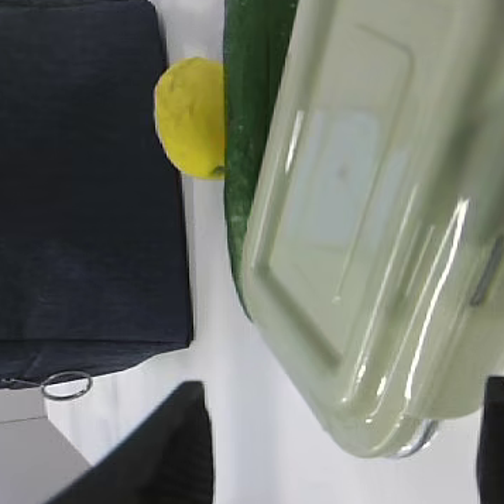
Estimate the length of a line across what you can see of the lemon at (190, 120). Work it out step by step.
Physical size ≈ 5.6 cm
Edge pixels: (190, 60), (190, 175)
Apparent size = 175 − 60 = 115 px
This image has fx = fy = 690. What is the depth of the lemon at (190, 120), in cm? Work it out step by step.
Depth = focal length × physical size / apparent size = 690 × 5.6 / 115 = 33.6 cm
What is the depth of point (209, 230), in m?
0.403
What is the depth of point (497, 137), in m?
0.140
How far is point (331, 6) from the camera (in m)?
0.183
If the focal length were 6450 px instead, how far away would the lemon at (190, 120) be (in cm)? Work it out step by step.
Depth = focal length × physical size / apparent size = 6450 × 5.6 / 115 = 314.1 cm
